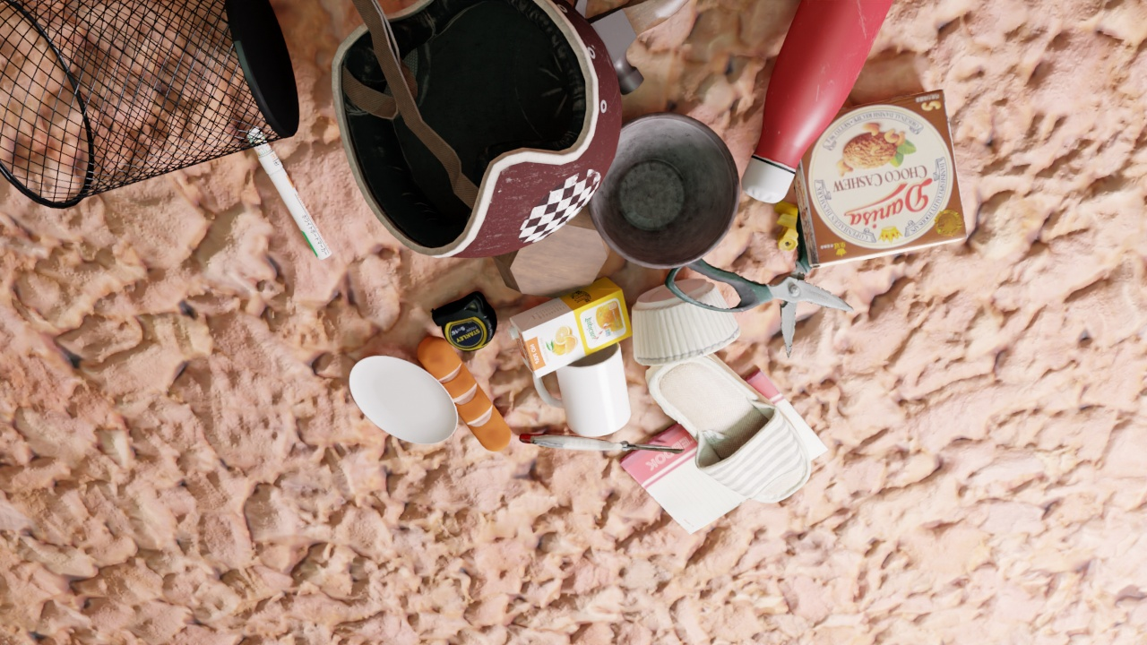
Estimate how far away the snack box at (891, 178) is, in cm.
79.4
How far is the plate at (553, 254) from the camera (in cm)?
83.6
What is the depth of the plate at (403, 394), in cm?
93.6
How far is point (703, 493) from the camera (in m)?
0.999
